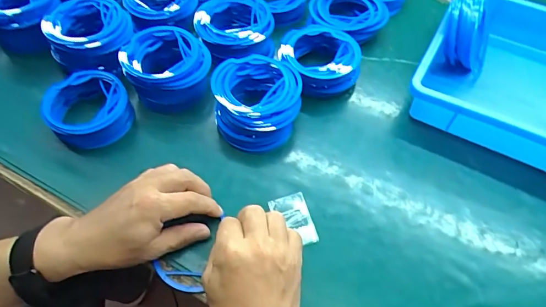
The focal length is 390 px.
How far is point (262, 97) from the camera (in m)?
0.463
